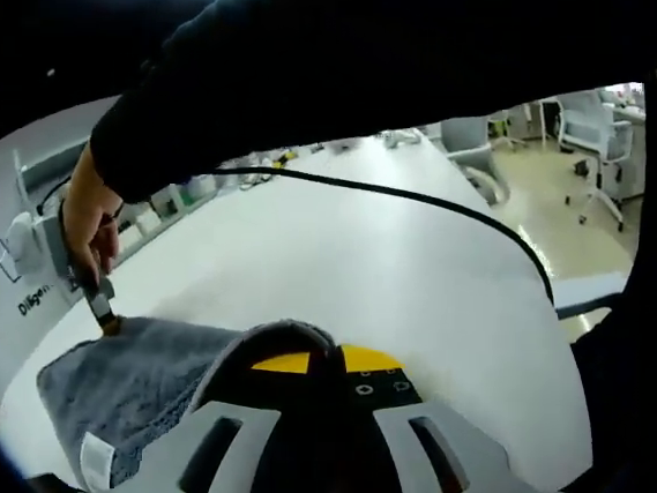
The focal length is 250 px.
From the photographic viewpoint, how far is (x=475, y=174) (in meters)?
0.881

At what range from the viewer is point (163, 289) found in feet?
1.043

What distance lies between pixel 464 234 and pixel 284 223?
27.1 centimetres

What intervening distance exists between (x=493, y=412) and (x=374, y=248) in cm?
17.1

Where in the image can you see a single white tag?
(96, 461)

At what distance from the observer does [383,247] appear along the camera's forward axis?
21.7 centimetres

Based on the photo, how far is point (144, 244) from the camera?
183.1 cm

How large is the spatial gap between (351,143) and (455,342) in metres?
0.987

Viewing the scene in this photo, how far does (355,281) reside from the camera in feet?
0.620

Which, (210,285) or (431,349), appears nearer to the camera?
(431,349)

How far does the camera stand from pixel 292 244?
0.963 ft

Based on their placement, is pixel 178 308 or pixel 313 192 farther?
pixel 313 192

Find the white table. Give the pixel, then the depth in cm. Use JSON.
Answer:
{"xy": [341, 262], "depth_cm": 22.1}

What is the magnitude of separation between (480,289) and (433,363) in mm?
60

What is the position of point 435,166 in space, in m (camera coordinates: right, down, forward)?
(0.187, -0.136, 0.378)

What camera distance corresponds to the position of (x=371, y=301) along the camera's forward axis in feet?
0.533

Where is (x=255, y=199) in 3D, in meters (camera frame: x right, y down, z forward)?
(-0.216, -0.140, 0.695)

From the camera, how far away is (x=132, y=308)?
0.293 m

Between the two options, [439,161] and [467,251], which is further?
[439,161]
